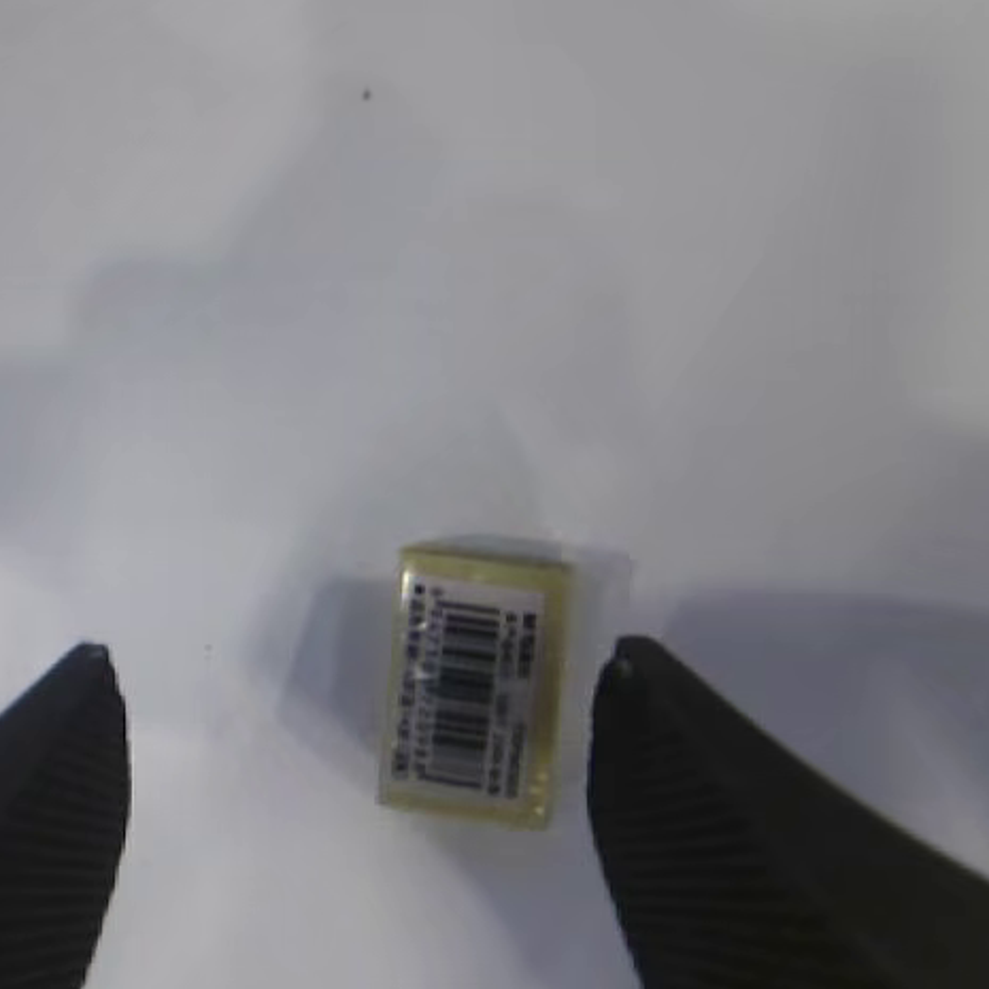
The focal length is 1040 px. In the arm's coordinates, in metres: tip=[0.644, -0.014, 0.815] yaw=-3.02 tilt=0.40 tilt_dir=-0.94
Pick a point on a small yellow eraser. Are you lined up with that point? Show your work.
Small yellow eraser: at (473, 671)
Going straight down, the gripper lands at: (377, 626)
Error right in the picture ~ 0.014 m
Error up in the picture ~ -0.001 m
Picture right, in the arm's axes = (cos(yaw), sin(yaw)) = (cos(-3.02), sin(-3.02)) = (-0.993, -0.121)
Picture up, in the arm's axes = (-sin(yaw), cos(yaw)) = (0.121, -0.993)
Move = error right * picture right + error up * picture up = 0.014 * (-0.993, -0.121) + (-0.001) * (0.121, -0.993) = (-0.014, -0.001) m
Goal = tip + move = (0.644, -0.014) + (-0.014, -0.001) = (0.630, -0.015) m
Distance to move = sqrt((-0.014)**2 + (-0.001)**2) = 0.014 m
Lined up (within 0.02 m)? 0.014 < 0.02, so yes
